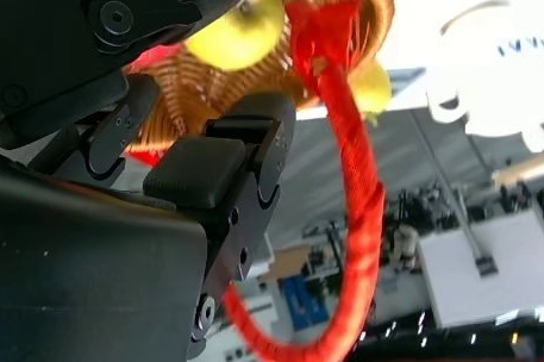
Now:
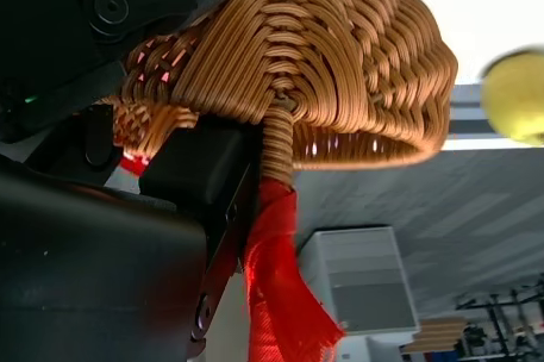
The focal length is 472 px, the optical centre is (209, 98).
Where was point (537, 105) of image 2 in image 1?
[361, 89]
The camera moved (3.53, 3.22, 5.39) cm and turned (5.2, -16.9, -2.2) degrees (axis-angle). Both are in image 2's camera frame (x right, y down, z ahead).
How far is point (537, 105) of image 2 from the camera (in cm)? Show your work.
Match in image 1: (361, 89)
Lens distortion: too large to triangulate
Depth by eye ~ 32.2 cm
